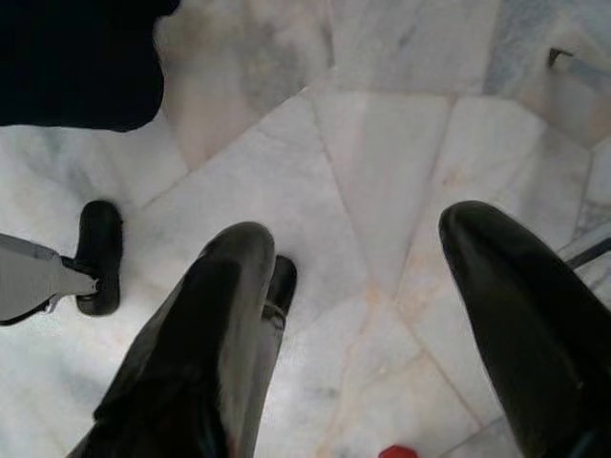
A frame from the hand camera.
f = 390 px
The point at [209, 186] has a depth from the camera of 640 mm.
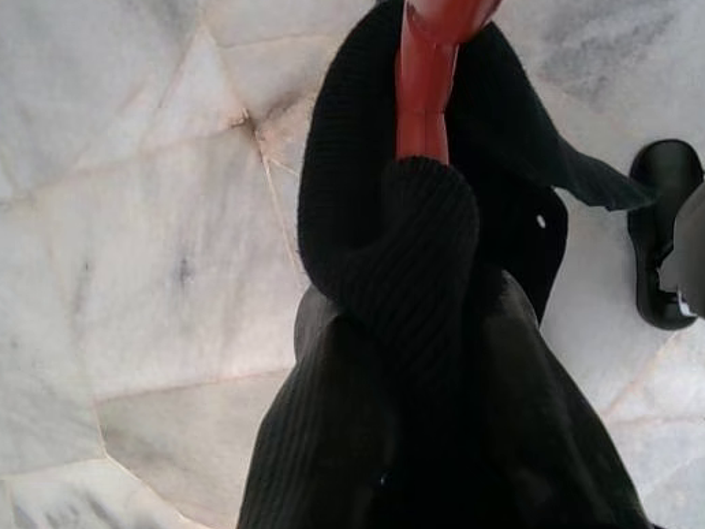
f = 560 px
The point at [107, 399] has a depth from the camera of 808 mm.
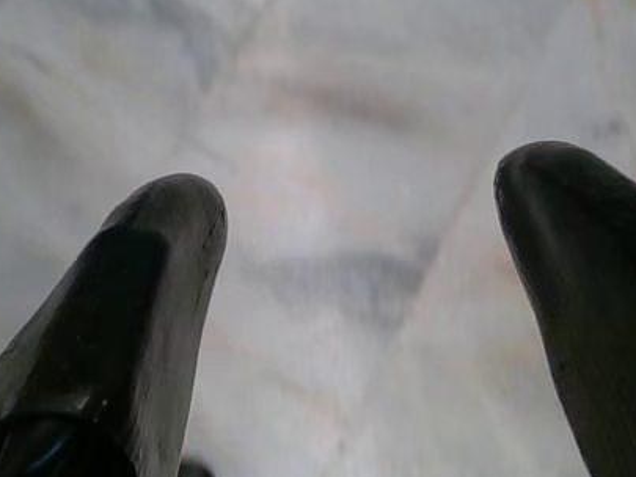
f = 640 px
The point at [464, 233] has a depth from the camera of 740 mm.
